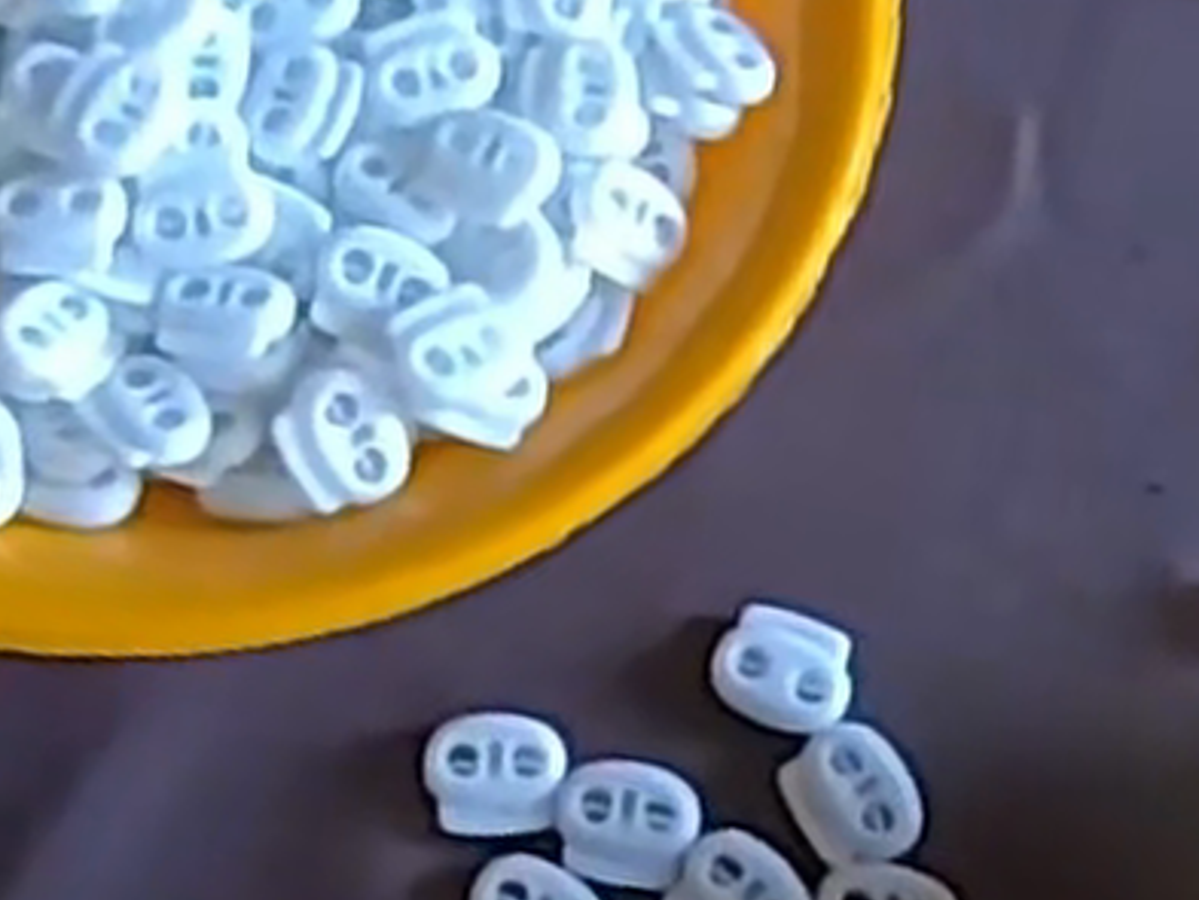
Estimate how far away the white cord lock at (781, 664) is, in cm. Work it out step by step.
Opposite edges: (707, 672), (853, 672)
Real span ≈ 2.4 cm
Apparent span = 853 - 707 = 146 px
Focal length ≈ 2350 px
Depth = focal length · real span / apparent span = 2350 · 2.4 / 146 = 38.6 cm
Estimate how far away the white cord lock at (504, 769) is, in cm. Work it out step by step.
Opposite edges: (421, 776), (567, 776)
Real span ≈ 2.3 cm
Apparent span = 567 - 421 = 146 px
Depth = focal length · real span / apparent span = 2350 · 2.3 / 146 = 37.0 cm
